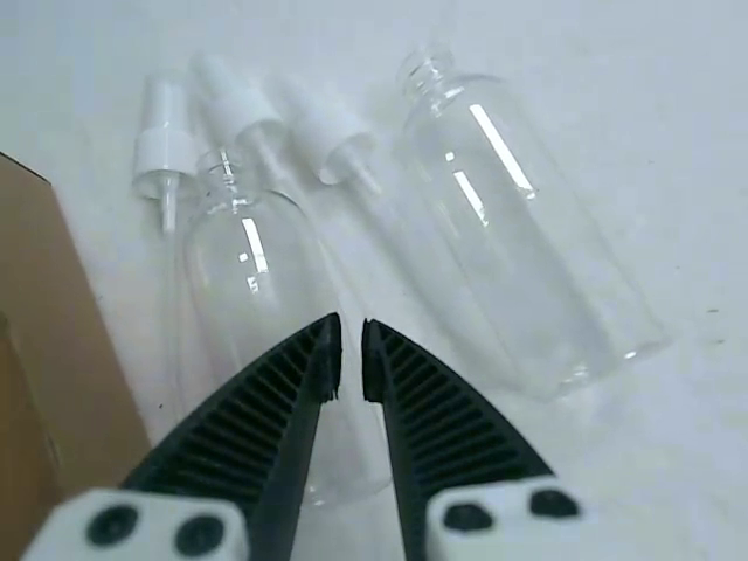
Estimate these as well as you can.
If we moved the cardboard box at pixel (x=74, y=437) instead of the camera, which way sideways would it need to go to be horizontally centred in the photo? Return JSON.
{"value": "right"}
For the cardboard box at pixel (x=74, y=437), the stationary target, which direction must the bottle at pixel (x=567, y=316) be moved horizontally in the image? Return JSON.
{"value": "left"}
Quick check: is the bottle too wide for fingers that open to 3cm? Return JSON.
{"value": true}
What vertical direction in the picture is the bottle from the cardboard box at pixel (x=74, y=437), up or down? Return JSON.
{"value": "up"}
